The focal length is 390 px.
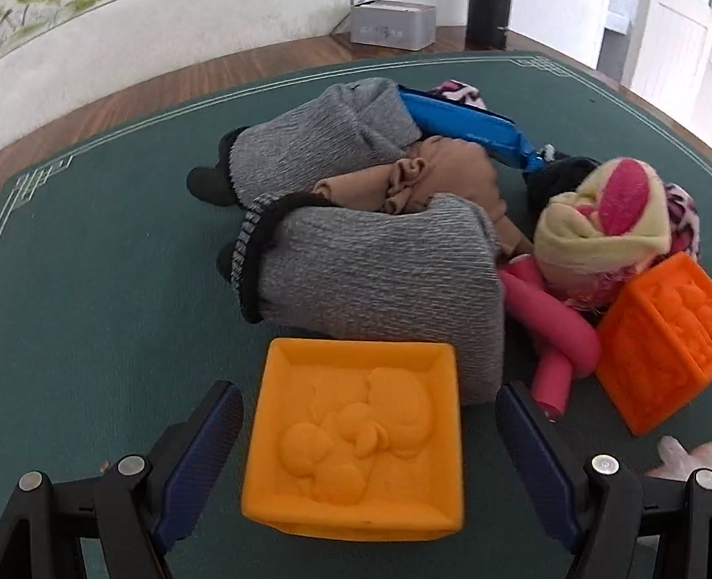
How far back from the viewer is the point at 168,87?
0.423 meters

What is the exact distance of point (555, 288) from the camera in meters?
0.147

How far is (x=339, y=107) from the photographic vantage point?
0.156 metres

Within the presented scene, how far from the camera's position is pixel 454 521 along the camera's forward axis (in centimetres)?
7.9

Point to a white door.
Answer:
(678, 5)

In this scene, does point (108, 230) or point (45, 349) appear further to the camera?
point (108, 230)

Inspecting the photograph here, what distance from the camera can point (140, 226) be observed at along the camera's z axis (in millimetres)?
233

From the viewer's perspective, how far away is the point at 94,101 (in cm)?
44.6

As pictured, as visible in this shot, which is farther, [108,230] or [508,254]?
[108,230]

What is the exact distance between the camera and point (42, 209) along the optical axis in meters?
0.262

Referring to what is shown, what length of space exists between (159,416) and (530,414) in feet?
0.483

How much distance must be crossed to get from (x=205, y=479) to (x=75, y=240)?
23.7cm

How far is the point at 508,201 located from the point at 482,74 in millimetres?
255

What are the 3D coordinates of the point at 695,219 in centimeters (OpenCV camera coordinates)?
(17.9, -3.6, 14.5)

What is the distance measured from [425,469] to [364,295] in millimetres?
54

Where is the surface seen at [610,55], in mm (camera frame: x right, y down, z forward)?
(689, -635, 747)

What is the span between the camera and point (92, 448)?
0.453 ft

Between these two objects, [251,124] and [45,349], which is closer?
[45,349]
